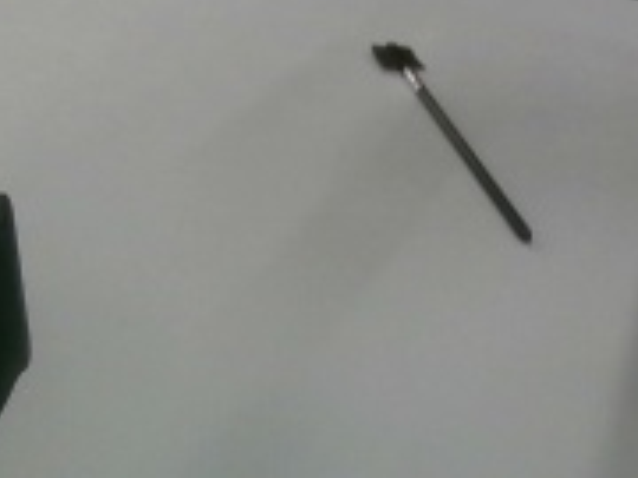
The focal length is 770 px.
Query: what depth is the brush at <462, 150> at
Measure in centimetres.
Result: Roughly 35.5 cm.
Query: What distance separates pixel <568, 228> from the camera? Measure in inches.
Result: Roughly 12.8 in.
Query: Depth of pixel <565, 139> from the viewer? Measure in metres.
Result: Roughly 0.375 m.
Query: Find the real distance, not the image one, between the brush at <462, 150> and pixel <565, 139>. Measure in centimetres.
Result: Roughly 5.9 cm.
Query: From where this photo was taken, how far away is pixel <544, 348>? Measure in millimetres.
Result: Roughly 274 mm.
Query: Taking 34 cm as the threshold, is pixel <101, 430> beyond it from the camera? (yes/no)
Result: No.
